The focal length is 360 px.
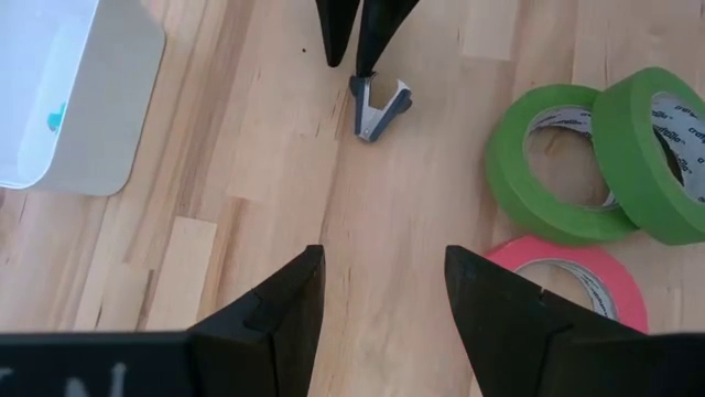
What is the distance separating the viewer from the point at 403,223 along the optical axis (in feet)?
0.973

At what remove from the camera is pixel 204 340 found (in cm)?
3.7

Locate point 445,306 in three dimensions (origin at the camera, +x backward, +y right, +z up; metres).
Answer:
(-0.283, 0.071, -0.083)

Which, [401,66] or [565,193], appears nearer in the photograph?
[565,193]

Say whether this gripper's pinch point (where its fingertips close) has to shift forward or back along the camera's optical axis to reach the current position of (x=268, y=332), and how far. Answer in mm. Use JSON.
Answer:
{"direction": "back", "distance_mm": 52}

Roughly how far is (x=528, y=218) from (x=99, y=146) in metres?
0.340

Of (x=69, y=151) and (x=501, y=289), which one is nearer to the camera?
(x=501, y=289)

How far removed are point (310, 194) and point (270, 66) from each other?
0.424 feet

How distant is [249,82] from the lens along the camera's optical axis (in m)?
0.334

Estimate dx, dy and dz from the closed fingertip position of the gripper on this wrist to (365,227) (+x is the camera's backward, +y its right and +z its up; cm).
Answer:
(-19.0, -0.2, -0.2)

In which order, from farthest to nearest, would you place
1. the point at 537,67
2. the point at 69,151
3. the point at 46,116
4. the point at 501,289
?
1. the point at 46,116
2. the point at 537,67
3. the point at 69,151
4. the point at 501,289

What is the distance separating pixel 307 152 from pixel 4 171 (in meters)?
0.276

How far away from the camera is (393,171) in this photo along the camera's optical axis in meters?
0.304

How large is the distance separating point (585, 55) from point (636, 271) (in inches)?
7.14

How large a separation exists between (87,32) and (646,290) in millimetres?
464

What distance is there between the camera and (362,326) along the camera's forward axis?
0.288 m

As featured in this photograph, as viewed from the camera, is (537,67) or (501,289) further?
(537,67)

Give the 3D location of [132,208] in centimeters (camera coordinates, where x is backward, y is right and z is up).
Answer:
(-32.8, -20.7, -0.7)

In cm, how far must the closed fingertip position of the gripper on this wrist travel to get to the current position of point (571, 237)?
18.6

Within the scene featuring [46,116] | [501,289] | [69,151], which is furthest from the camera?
[46,116]

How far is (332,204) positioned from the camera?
1.004 feet

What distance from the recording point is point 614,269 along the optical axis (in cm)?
24.9

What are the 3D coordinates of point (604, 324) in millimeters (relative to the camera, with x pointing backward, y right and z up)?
(-61, 43, -21)

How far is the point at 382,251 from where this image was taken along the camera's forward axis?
295 mm

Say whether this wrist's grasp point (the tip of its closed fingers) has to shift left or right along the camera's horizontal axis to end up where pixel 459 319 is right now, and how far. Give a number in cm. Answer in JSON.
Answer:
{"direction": "right", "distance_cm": 1.8}

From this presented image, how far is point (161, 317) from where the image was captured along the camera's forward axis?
0.309 m

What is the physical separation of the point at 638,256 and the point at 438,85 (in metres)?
0.208
